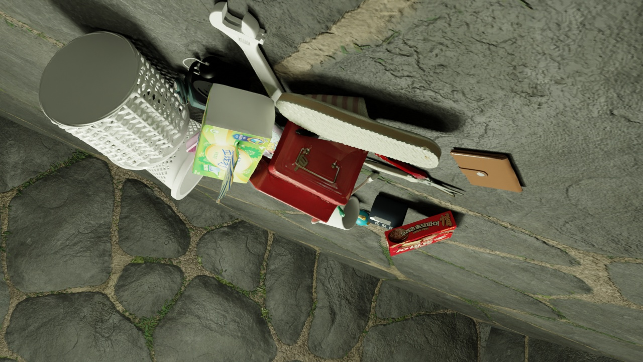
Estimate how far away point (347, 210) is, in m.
0.92
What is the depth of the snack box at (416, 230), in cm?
107.0
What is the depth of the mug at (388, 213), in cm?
111.6
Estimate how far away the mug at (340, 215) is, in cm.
125.0
